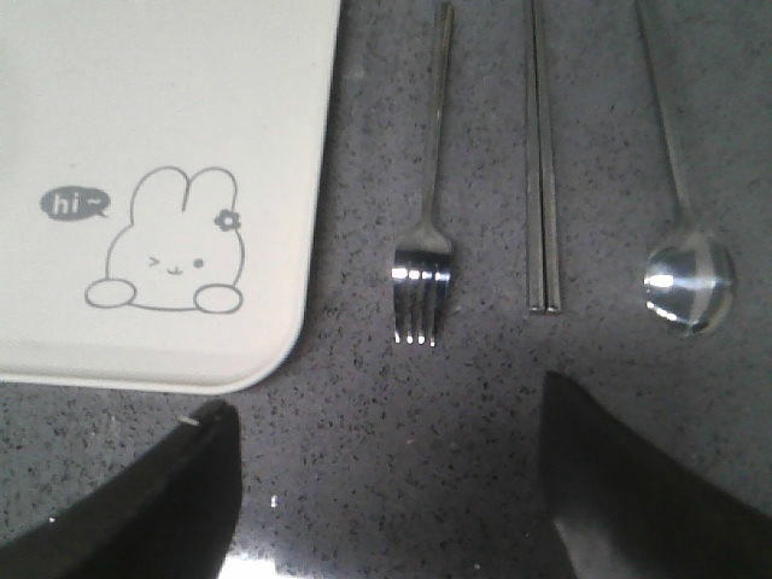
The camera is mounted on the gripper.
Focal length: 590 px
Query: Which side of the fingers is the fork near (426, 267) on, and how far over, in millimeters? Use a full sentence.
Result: The horizontal offset in the image from the tool tip to the fork near (426, 267) is 15 millimeters right.
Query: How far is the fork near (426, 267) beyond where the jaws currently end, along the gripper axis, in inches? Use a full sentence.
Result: Along the tool axis, the fork near (426, 267) sits beyond the tool tip by 6 inches.
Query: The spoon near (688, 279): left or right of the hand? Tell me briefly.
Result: The spoon near (688, 279) is positioned to the gripper's right.
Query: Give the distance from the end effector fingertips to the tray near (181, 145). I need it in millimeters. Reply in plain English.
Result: Straight-line range from the fingertips to the tray near (181, 145): 214 millimeters.
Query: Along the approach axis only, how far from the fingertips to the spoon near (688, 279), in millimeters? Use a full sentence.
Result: The along-axis distance from the fingertips to the spoon near (688, 279) works out to 137 millimeters.
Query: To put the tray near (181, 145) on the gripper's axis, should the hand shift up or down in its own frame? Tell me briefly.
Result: Shift up.
